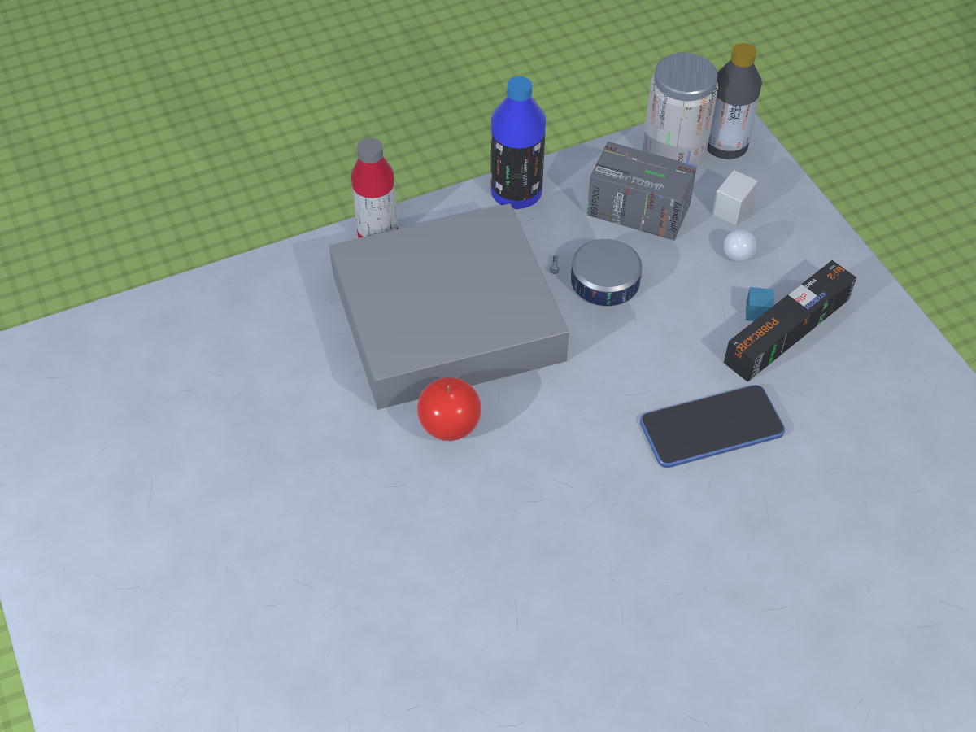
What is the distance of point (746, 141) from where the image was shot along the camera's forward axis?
68.82 inches

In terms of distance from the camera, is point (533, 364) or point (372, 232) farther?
point (372, 232)

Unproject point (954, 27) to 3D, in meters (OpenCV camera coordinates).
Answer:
(1.042, -0.757, 2.972)

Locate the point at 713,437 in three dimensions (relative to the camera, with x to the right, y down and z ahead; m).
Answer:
(0.252, 0.080, 1.485)

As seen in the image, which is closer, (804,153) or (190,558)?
(190,558)

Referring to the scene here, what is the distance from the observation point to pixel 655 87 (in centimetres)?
166.9

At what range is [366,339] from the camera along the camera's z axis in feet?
4.942

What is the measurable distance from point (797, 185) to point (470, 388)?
0.565 meters

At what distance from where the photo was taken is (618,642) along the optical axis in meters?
1.345

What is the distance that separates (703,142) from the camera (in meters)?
1.719

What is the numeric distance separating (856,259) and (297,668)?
84.8cm

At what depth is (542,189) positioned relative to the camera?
1.729 metres

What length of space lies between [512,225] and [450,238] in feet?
0.255

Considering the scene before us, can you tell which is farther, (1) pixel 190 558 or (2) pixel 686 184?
(2) pixel 686 184

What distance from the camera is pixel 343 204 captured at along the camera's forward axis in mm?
2637

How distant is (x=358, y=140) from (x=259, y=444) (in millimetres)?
1376

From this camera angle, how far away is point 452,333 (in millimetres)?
1512
